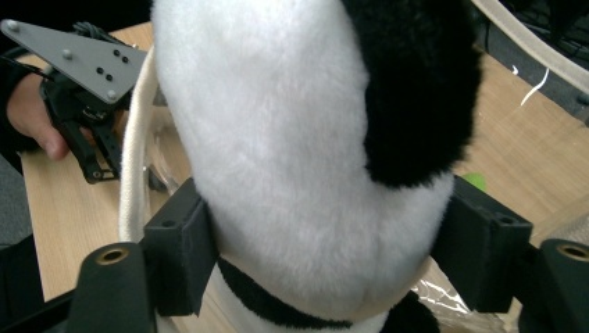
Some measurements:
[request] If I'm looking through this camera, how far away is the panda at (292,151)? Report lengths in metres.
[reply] Somewhere near 0.076 m.
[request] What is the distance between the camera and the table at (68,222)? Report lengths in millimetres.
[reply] It's about 287 mm away.
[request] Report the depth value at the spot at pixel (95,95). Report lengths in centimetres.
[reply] Around 23.7 cm.
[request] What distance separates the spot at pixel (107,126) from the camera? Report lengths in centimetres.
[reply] Roughly 26.5 cm.
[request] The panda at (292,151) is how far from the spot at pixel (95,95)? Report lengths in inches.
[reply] Just about 9.1 in.
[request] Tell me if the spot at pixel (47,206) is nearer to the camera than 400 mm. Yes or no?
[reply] Yes.
